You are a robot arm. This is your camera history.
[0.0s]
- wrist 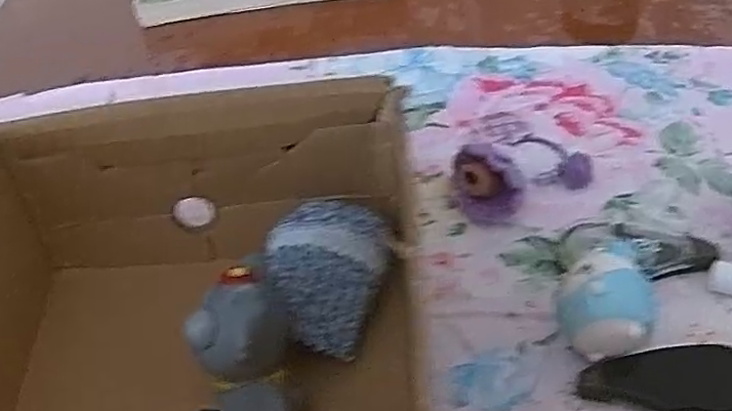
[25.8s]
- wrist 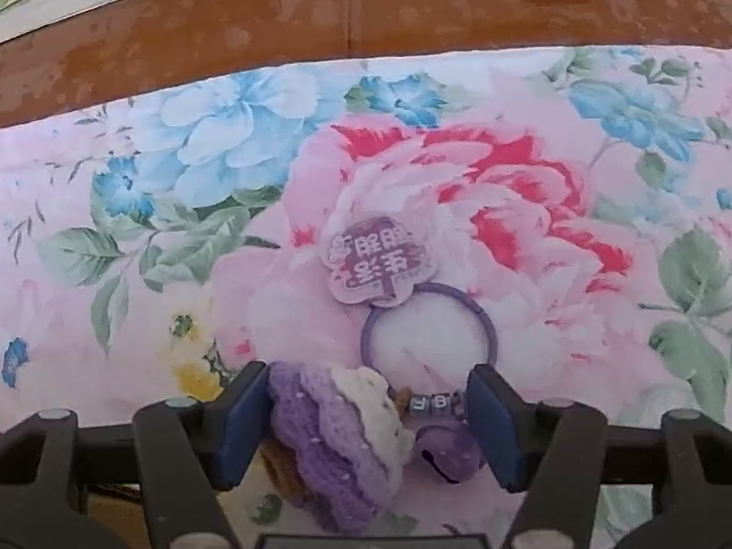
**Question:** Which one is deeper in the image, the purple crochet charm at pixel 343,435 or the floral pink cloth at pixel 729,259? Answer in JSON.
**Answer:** {"answer": "floral pink cloth"}

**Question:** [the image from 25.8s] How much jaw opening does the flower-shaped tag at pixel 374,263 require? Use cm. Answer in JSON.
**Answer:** {"answer_cm": 4}

